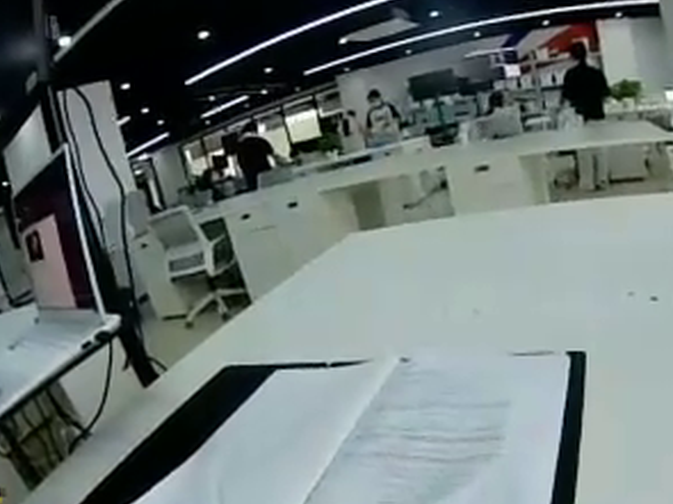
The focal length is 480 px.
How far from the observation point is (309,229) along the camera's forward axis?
2811 mm

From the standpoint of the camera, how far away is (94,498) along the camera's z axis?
17.40 inches

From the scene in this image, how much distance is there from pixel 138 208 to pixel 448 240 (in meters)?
3.30

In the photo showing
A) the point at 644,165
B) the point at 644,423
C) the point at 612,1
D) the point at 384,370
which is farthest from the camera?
the point at 612,1

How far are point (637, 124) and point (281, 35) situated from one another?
3986 mm

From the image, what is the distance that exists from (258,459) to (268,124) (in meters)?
5.96

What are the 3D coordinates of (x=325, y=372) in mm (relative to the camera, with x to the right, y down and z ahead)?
(-15, 142, 558)

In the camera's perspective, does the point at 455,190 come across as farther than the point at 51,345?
Yes

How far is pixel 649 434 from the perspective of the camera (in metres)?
0.29

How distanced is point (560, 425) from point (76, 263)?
2.030 ft

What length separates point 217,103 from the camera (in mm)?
5886

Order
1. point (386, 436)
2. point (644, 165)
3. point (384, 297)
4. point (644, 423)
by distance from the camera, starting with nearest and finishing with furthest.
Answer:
point (644, 423) → point (386, 436) → point (384, 297) → point (644, 165)

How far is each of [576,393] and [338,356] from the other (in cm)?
30.8

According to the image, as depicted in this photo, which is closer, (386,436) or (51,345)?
(386,436)

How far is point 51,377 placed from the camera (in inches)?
20.66

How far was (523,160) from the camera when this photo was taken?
232.3 centimetres

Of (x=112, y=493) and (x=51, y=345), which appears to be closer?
(x=112, y=493)

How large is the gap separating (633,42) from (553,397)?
678.6cm

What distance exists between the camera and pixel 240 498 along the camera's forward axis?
37.0 cm

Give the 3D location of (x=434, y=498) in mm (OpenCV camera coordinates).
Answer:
(64, 169, 296)

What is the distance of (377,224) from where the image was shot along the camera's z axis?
351.6cm

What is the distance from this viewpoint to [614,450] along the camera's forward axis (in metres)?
0.29

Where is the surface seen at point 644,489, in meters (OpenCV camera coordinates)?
(0.202, 0.155, 0.244)
